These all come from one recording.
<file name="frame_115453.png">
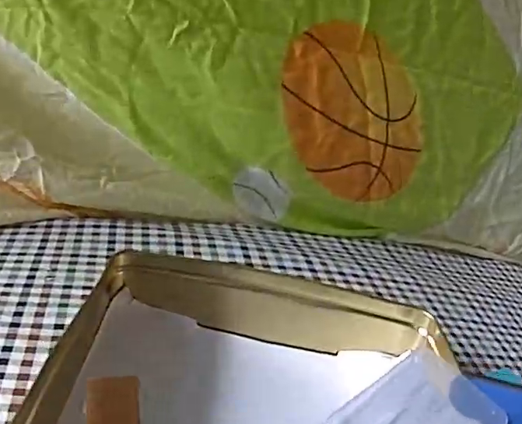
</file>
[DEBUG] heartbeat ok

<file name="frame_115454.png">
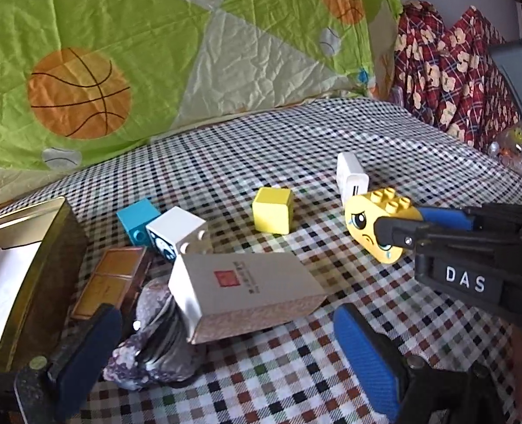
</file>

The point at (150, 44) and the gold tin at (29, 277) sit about 358 millimetres from each other.
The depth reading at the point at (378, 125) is 438 millimetres.
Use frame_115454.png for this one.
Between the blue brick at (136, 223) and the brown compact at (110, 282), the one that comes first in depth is the brown compact.
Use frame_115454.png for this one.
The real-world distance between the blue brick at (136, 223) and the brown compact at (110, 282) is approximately 54 millimetres.
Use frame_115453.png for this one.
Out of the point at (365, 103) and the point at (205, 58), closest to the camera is the point at (205, 58).
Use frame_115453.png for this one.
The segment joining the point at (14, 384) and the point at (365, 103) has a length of 357 millimetres.
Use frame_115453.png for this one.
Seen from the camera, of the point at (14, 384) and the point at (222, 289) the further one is the point at (222, 289).
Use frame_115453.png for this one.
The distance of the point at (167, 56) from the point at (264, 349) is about 225 millimetres.
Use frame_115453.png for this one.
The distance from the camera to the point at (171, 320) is 274 millimetres.
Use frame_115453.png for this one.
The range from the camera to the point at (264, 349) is 279 millimetres.
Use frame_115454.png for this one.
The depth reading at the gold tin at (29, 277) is 125 millimetres.
